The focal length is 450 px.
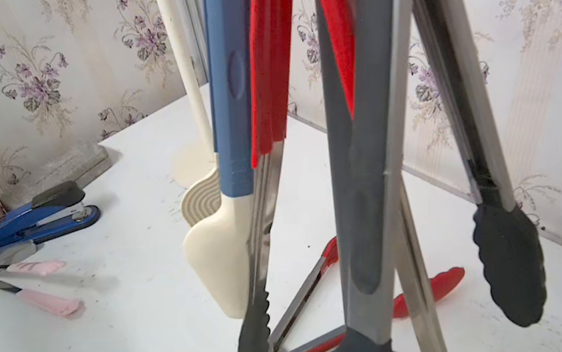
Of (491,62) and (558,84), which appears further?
(491,62)

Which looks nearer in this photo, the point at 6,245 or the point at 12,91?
the point at 6,245

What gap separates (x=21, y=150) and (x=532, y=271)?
82.5cm

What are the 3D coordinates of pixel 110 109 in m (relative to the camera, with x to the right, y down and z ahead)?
(-0.329, -0.119, 0.878)

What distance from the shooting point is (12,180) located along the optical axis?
31.72 inches

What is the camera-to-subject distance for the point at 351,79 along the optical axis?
0.142 meters

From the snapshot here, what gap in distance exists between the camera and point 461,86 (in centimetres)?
16.9

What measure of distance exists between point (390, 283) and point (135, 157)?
2.239 feet

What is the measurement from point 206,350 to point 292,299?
0.104 m

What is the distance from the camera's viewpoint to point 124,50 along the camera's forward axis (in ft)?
2.812

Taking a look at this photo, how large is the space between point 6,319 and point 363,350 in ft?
1.749

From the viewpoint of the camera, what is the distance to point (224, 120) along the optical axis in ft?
0.622

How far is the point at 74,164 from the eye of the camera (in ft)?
2.388

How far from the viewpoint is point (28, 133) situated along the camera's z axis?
0.798 m

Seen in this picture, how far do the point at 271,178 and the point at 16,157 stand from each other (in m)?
0.750

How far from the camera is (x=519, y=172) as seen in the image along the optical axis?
560mm

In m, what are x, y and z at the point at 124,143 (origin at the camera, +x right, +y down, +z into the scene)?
(-0.281, -0.053, 0.815)

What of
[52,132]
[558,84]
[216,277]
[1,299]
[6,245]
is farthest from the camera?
[52,132]

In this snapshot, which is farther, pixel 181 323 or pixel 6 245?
pixel 6 245

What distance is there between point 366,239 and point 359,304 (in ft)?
0.087

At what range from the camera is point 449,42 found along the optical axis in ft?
0.520

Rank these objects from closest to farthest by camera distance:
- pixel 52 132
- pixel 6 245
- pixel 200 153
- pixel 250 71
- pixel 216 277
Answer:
pixel 250 71 < pixel 216 277 < pixel 6 245 < pixel 200 153 < pixel 52 132

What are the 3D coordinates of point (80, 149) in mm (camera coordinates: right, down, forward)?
(-334, -41, 754)
